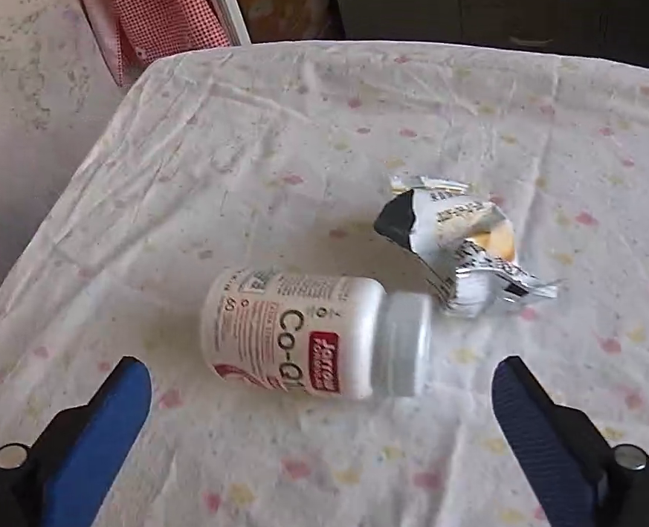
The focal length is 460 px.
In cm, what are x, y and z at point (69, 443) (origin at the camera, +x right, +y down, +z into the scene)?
(-5.1, 3.7, 7.6)

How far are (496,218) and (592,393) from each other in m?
0.09

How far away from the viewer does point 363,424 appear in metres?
0.17

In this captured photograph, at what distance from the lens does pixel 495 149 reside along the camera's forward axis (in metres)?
0.25

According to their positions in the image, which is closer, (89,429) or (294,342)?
(89,429)

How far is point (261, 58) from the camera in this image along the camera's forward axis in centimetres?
33.1

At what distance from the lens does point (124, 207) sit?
29.4cm

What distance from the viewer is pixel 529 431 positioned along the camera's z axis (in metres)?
0.09

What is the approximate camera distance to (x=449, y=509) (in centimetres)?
14.5

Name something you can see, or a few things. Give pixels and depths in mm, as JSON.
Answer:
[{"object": "white bottle", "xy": [307, 342], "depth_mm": 153}, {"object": "crumpled wrapper", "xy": [463, 244], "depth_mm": 174}, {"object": "flowered cloth", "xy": [623, 424], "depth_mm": 144}]

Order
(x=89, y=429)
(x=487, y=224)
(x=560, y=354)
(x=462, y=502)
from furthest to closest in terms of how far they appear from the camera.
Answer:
(x=487, y=224), (x=560, y=354), (x=462, y=502), (x=89, y=429)

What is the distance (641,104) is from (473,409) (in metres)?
0.22

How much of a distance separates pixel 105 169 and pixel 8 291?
12.4 cm

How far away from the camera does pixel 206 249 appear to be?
0.25 metres

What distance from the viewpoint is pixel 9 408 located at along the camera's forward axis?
211 mm

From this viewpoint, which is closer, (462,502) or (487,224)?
(462,502)

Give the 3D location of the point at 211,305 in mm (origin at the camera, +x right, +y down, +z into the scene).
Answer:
(-42, 16, 167)

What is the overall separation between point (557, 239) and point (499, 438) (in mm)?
102
